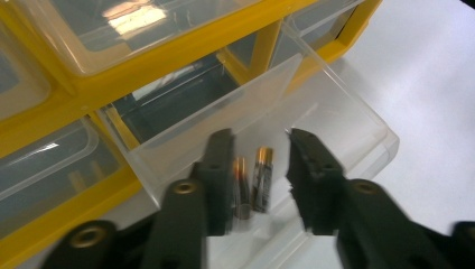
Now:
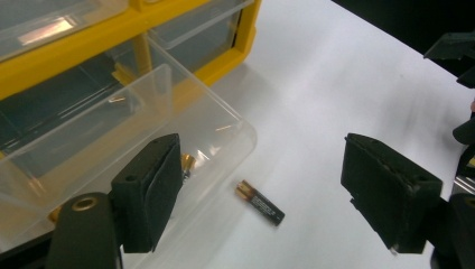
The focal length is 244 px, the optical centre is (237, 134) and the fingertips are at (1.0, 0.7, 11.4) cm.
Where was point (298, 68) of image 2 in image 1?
[400, 69]
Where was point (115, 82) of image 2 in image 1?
[219, 64]
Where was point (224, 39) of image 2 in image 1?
[327, 31]
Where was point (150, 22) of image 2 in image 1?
[293, 8]
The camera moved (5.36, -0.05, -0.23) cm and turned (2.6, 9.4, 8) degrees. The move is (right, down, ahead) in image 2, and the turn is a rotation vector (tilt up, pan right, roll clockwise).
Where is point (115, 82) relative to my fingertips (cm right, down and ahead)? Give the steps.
In image 1: (219, 64)
Lens distortion: small
With the camera's turn undone = (219, 64) rotated by (-2.6, -9.4, -8) degrees = (169, 80)
Shift in x = 169 − 115 = 54 px
Pixels from centre = 169 − 237 = -68 px
Depth = (focal length × move right − pixels from centre × move ahead) ÷ shift = (244 × 5.36 − (-68) × (-0.23)) ÷ 54 = (1307.84 − 15.64) ÷ 54 = 1292.2 ÷ 54 = 23.9 cm
Right of the camera = (x − centre x) × depth ÷ focal length = (115 − 237) × 23.9 ÷ 244 = -11.9 cm
Down from the camera = (y − centre y) × depth ÷ focal length = (82 − 134) × 23.9 ÷ 244 = -5.1 cm
Offset = (right, down, depth) − fingertips = (-11.9, -5.1, 23.9) − (1.0, 0.7, 11.4) = (-12.9, -5.8, 12.5) cm
Would the fingertips close on that exact spot? no
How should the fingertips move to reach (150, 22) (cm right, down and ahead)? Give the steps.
In image 1: (293, 8)
Lens distortion: small
With the camera's turn undone = (293, 8) rotated by (-2.6, -9.4, -8) degrees = (235, 20)
Shift in x = 235 − 150 = 85 px
Pixels from centre = 235 − 237 = -2 px
Depth = (focal length × move right − pixels from centre × move ahead) ÷ shift = (244 × 5.36 − (-2) × (-0.23)) ÷ 85 = (1307.84 − 0.46) ÷ 85 = 1307.38 ÷ 85 = 15.4 cm
Right of the camera = (x − centre x) × depth ÷ focal length = (150 − 237) × 15.4 ÷ 244 = -5.5 cm
Down from the camera = (y − centre y) × depth ÷ focal length = (22 − 134) × 15.4 ÷ 244 = -7.1 cm
Offset = (right, down, depth) − fingertips = (-5.5, -7.1, 15.4) − (1.0, 0.7, 11.4) = (-6.5, -7.8, 4.0) cm
Would the fingertips close on that exact spot? no
